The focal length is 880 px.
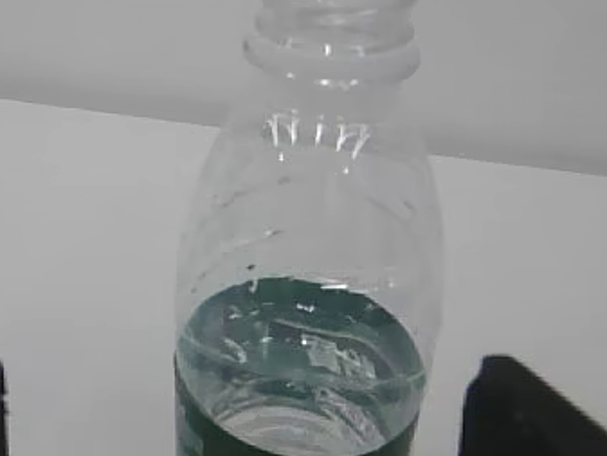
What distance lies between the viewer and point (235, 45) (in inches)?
17.83

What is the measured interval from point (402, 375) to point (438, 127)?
0.972 ft

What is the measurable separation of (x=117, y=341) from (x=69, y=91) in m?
0.211

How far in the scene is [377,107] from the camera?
1.512 feet

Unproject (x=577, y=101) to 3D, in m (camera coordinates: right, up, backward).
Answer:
(0.134, 0.062, -0.446)

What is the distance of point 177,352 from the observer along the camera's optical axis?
0.644 ft

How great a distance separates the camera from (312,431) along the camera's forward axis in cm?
18.1

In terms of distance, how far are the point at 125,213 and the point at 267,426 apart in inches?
9.05

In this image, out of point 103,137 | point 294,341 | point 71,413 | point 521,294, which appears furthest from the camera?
point 103,137

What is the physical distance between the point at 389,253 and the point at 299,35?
0.748 feet

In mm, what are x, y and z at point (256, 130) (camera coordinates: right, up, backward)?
(-25, 51, -462)

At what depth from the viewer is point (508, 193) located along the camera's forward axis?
0.430m

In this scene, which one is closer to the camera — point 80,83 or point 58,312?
point 58,312

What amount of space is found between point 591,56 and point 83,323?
268 millimetres

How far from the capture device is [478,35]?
1.418 feet

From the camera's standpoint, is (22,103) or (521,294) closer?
(521,294)

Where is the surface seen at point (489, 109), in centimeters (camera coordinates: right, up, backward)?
(9.4, 6.0, -45.6)

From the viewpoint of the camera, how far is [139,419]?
0.293m

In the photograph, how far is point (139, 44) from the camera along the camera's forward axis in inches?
18.14

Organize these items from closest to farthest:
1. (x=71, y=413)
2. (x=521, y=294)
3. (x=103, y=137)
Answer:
(x=71, y=413) → (x=521, y=294) → (x=103, y=137)

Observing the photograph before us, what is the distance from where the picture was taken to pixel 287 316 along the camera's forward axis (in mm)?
174

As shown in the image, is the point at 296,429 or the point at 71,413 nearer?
the point at 296,429

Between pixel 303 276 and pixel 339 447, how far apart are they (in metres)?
0.039
